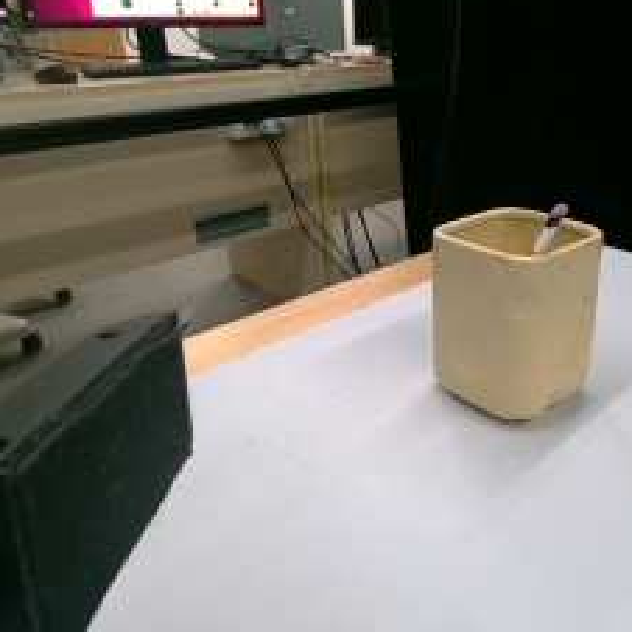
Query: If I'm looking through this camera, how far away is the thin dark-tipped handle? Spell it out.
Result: Twelve inches
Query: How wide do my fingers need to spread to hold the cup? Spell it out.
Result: Four inches
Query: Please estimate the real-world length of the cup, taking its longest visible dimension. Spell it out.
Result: Five inches
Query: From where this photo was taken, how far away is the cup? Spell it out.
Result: Thirteen inches
